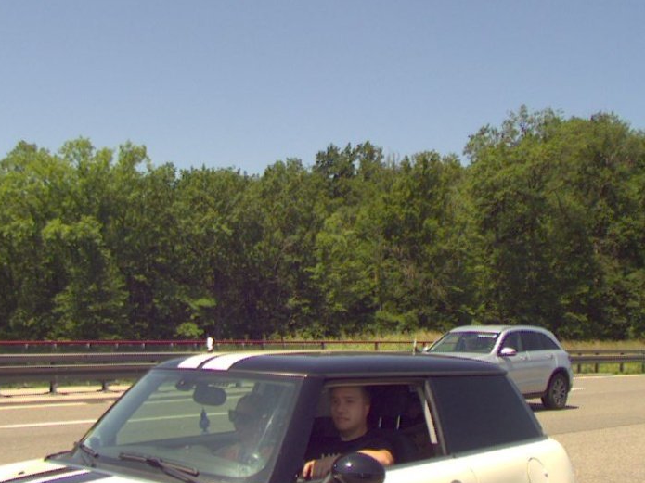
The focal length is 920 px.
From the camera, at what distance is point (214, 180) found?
7210 cm

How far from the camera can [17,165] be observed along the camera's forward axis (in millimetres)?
67437

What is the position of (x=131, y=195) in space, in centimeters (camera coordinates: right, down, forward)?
(-1386, -325, 6568)

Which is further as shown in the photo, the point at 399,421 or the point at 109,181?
the point at 109,181

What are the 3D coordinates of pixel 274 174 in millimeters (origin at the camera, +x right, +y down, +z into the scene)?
(-4440, -5534, 80985)

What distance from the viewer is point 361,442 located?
5001mm

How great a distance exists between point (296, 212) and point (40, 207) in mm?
22865

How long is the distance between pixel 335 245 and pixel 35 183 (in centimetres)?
2700

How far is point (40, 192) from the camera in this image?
65.7m

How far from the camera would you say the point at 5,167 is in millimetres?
67791

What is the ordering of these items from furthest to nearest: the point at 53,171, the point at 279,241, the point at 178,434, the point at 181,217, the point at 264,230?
the point at 279,241 > the point at 264,230 > the point at 181,217 > the point at 53,171 > the point at 178,434

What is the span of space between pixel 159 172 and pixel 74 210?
689 centimetres

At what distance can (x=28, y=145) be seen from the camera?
7122 centimetres

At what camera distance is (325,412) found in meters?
5.34

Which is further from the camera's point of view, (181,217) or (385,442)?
(181,217)

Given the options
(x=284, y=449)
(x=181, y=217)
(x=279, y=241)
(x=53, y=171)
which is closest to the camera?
(x=284, y=449)

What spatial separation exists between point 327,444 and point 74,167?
68.8 meters

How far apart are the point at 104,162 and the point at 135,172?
23.6 ft

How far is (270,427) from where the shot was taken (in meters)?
4.64

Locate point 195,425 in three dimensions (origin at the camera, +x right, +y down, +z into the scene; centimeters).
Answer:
(-66, 91, 467)

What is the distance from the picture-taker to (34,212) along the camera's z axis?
66666 millimetres

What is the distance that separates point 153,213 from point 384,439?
66.6 m

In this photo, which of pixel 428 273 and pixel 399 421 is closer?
pixel 399 421
